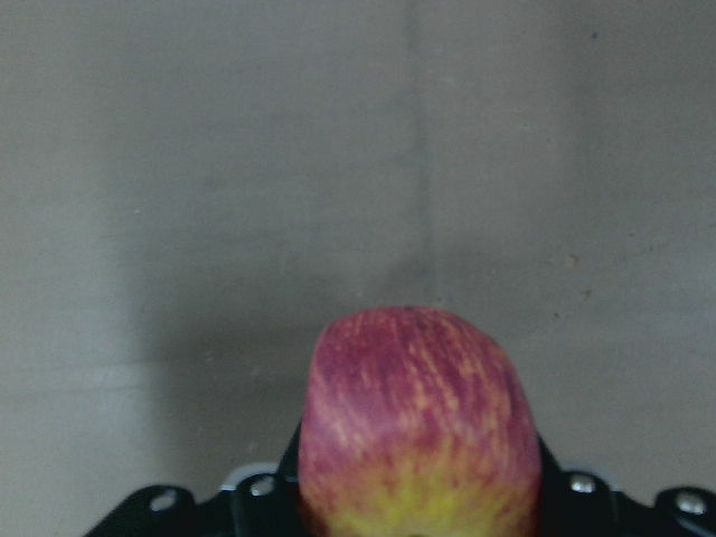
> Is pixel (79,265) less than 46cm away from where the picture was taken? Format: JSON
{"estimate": true}
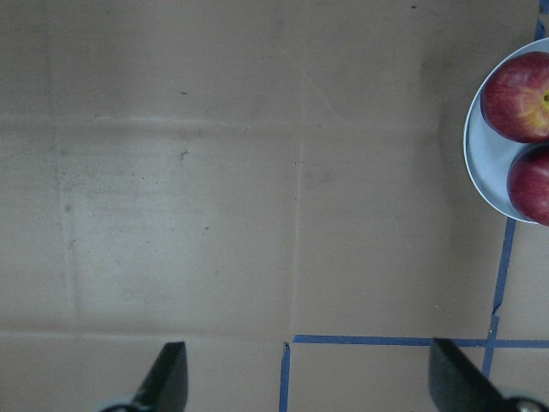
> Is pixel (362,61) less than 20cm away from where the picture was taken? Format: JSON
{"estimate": false}
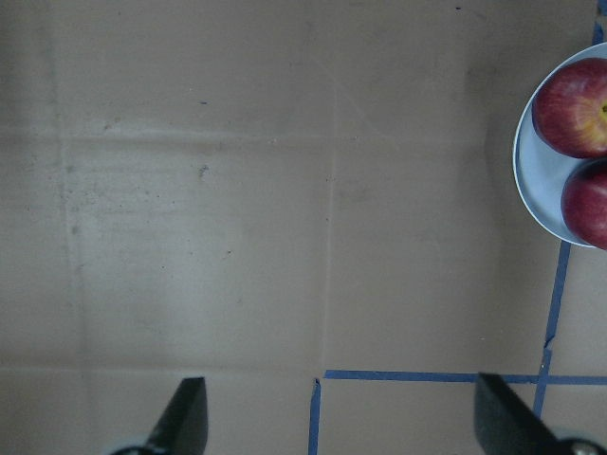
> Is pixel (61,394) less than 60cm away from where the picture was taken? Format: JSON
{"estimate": true}
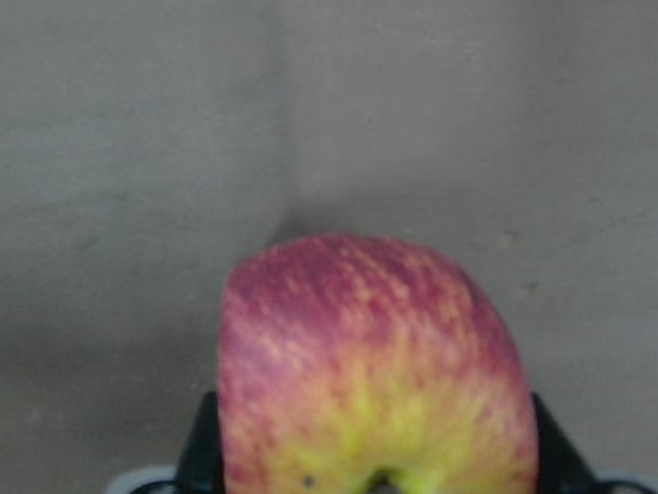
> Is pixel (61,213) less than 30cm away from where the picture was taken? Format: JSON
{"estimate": true}
